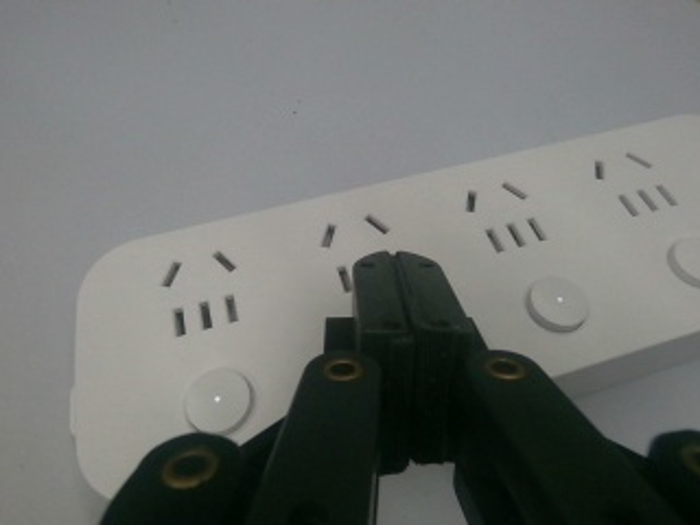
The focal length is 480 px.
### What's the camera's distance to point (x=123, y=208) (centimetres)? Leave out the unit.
17.4

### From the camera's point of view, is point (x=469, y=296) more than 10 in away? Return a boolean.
False

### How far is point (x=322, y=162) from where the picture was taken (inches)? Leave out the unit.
7.3

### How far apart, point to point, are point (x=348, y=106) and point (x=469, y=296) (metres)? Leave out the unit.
0.118

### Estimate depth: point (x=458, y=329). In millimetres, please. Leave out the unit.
74

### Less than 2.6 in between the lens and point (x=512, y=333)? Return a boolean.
False

